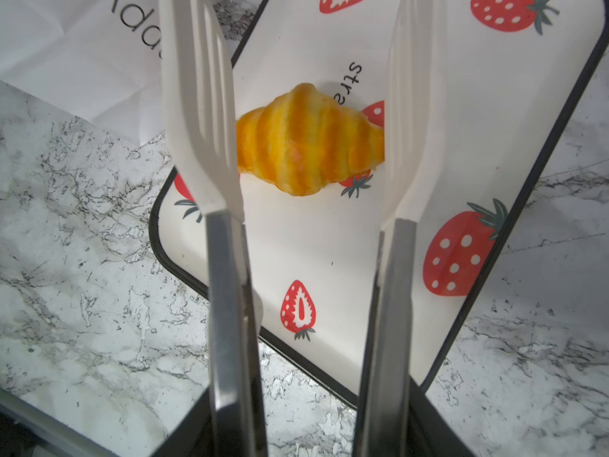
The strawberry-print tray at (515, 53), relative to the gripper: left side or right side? My answer: right.
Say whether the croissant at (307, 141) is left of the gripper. yes
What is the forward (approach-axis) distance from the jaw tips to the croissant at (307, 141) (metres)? 0.125 m ahead.
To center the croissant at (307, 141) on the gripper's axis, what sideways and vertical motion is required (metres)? Move the gripper 0.013 m left and 0.054 m up.
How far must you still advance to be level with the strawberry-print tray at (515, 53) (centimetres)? 18.4 cm in the pointing direction.
